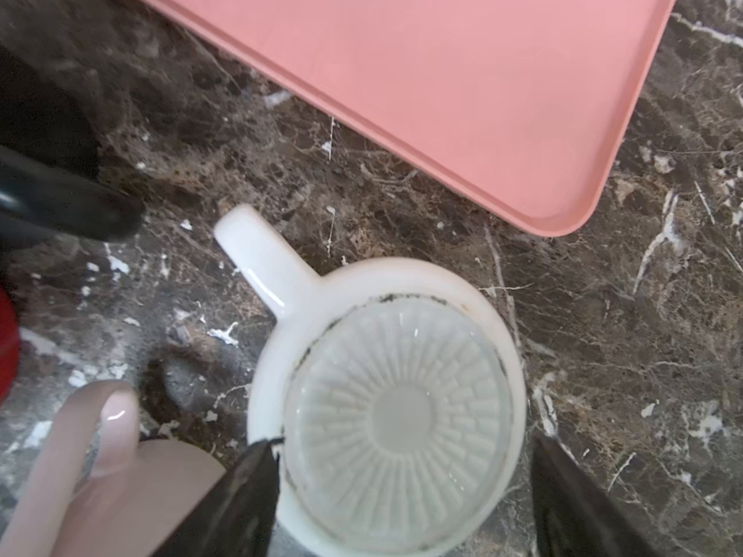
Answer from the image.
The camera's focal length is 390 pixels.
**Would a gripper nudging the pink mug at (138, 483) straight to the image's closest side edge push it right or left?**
left

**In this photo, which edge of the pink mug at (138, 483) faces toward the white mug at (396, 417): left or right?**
right

